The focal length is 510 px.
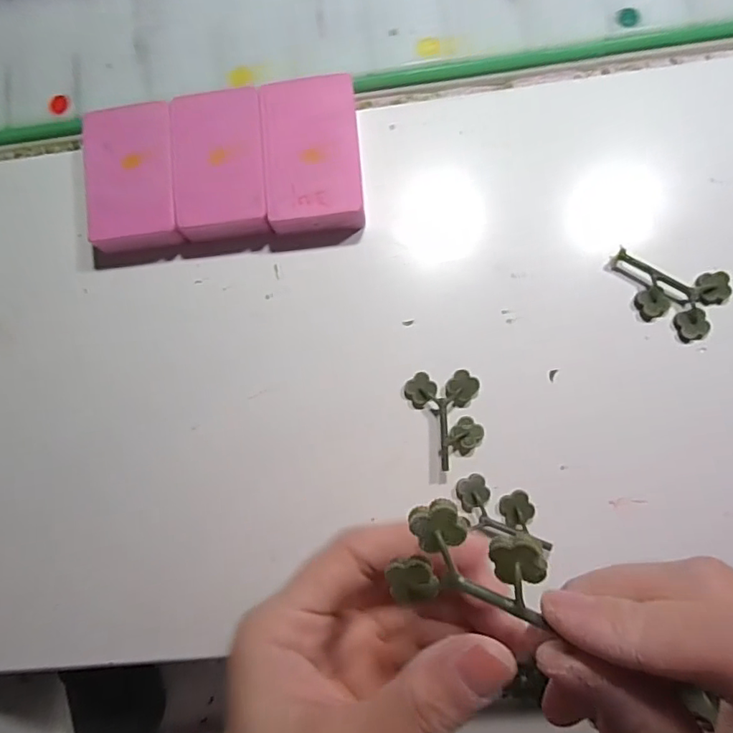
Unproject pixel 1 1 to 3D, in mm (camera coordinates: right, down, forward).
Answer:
(-196, -196, 273)

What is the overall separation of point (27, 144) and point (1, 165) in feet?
0.059

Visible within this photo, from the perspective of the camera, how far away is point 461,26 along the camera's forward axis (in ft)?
0.828

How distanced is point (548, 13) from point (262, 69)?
143mm

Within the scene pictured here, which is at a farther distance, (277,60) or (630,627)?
(277,60)

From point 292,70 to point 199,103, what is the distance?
0.049 metres

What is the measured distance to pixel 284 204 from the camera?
234 mm

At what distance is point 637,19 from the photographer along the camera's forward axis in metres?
0.246

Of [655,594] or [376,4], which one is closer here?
[655,594]

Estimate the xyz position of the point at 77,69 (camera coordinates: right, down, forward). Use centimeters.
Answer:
(-15.2, -15.6, 26.7)

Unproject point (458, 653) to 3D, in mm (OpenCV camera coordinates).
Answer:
(22, 70, 124)

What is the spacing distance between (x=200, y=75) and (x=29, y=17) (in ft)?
0.341

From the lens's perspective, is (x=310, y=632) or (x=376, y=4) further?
(x=376, y=4)

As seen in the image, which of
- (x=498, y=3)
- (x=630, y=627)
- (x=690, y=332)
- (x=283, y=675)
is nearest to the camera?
(x=630, y=627)

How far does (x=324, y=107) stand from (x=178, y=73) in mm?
84

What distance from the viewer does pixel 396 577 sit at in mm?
134

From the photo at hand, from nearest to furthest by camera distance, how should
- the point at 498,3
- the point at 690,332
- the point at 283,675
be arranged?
1. the point at 283,675
2. the point at 690,332
3. the point at 498,3

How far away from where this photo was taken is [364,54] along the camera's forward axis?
0.254 meters

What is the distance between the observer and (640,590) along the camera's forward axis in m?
0.120

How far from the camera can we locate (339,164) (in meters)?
0.235

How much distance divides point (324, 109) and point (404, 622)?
0.219 metres

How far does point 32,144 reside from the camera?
0.893ft

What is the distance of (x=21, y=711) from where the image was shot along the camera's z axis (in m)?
0.290
